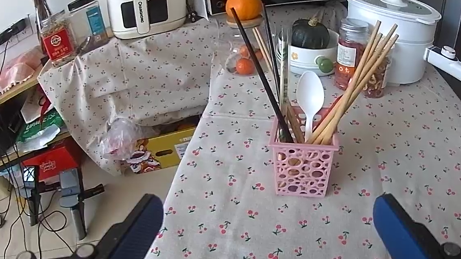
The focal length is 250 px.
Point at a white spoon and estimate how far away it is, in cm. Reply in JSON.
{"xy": [310, 98], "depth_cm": 30.5}
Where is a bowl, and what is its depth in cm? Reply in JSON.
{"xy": [304, 58], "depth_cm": 51.5}
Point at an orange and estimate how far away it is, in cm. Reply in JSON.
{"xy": [244, 6], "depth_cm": 48.4}
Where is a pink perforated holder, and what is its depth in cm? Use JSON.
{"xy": [304, 166], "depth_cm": 28.9}
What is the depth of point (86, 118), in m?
0.612
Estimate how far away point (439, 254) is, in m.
0.062
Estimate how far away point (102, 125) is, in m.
0.651
